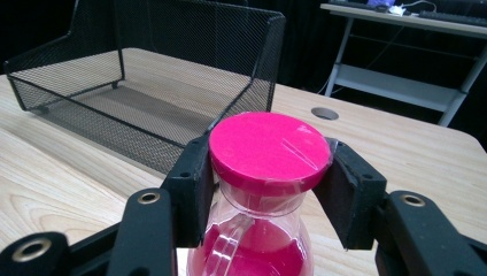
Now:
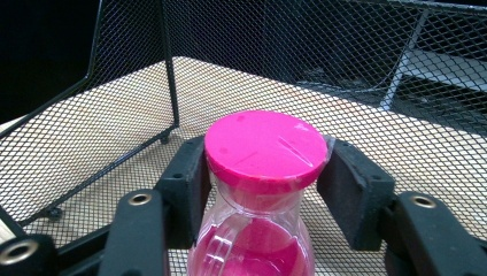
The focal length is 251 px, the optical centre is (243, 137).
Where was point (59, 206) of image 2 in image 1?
[45, 109]
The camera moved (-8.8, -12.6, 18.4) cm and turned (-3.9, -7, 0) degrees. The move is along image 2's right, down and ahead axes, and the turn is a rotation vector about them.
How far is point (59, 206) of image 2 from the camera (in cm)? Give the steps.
In image 1: (45, 109)
Lens distortion: small
With the camera's turn undone = (45, 109) rotated by (3.9, 7, 0) degrees = (89, 95)
Shift in y = 95 - 206 = -111 px
Pixels from centre = 95 - 137 = -42 px
Depth = (focal length × move down - pixels from centre × move ahead) / shift = (251 × (-12.6) - (-42) × 18.4) / (-111) = (-3162.6 - (-772.8)) / (-111) = -2389.8 / (-111) = 21.5 cm
